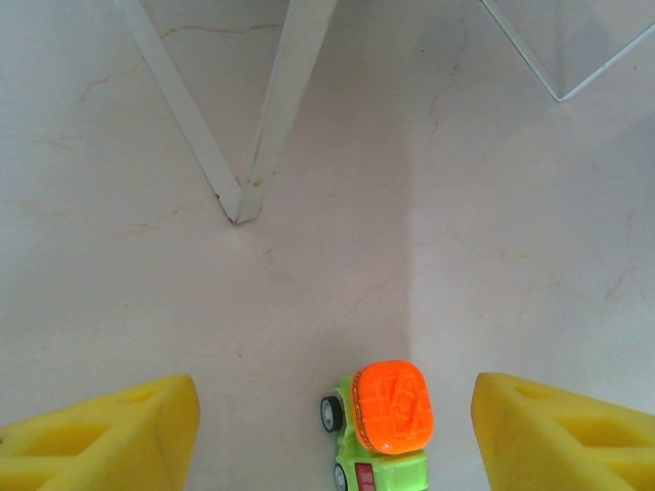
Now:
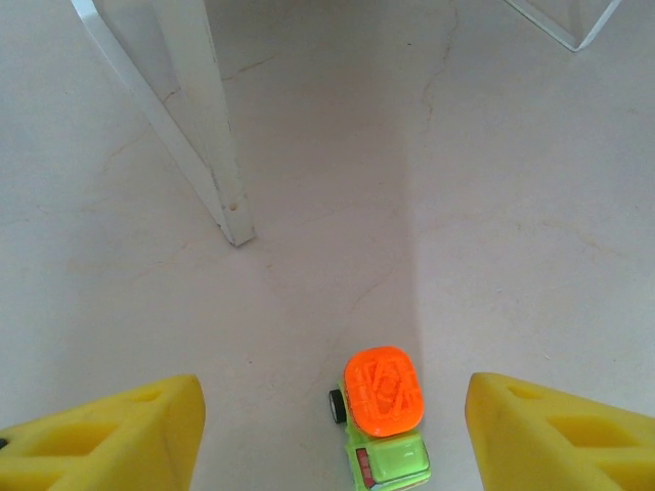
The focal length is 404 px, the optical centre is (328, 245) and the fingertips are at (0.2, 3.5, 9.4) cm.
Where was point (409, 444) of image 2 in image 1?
[416, 463]
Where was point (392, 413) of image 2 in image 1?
[408, 432]
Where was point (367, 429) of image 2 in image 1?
[378, 445]
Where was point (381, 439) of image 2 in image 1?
[390, 457]
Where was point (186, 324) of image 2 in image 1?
[172, 303]
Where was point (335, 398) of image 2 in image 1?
[333, 406]
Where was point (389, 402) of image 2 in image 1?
[405, 420]
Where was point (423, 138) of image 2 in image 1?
[427, 149]
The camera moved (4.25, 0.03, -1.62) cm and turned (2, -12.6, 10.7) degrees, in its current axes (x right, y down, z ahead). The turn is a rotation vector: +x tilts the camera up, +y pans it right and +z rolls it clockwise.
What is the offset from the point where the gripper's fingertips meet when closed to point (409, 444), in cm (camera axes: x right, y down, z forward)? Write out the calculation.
In image 1: (416, 463)
Lens distortion: small
Without the rotation = (416, 463) rotated by (-2, 12.6, -10.7) degrees = (564, 471)
Shift in x = 564 − 409 = 155 px
Pixels from centre = 564 − 328 = 236 px
Depth = (focal length × move right − pixels from centre × move ahead) / shift = (404 × 4.25 − 236 × (-1.62)) / 155 = (1717 − (-382.32)) / 155 = 2099.32 / 155 = 13.5 cm
Right of the camera = (x − centre x) × depth / focal length = (409 − 328) × 13.5 / 404 = 2.7 cm
Down from the camera = (y − centre y) × depth / focal length = (444 − 245) × 13.5 / 404 = 6.6 cm
From the fingertips = (right, down, depth) − fingertips = (2.7, 6.6, 13.5) − (0.2, 3.5, 9.4) = (2.5, 3.1, 4.1) cm
Is that point where the fingertips would close? no
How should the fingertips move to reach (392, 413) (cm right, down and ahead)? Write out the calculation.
In image 1: (408, 432)
Lens distortion: small
Without the rotation = (408, 432) rotated by (-2, 12.6, -10.7) degrees = (548, 437)
Shift in x = 548 − 392 = 156 px
Pixels from centre = 548 − 328 = 220 px
Depth = (focal length × move right − pixels from centre × move ahead) / shift = (404 × 4.25 − 220 × (-1.62)) / 156 = (1717 − (-356.4)) / 156 = 2073.4 / 156 = 13.3 cm
Right of the camera = (x − centre x) × depth / focal length = (392 − 328) × 13.3 / 404 = 2.1 cm
Down from the camera = (y − centre y) × depth / focal length = (413 − 245) × 13.3 / 404 = 5.5 cm
From the fingertips = (right, down, depth) − fingertips = (2.1, 5.5, 13.3) − (0.2, 3.5, 9.4) = (1.9, 2.0, 3.9) cm
Is that point where the fingertips would close? no
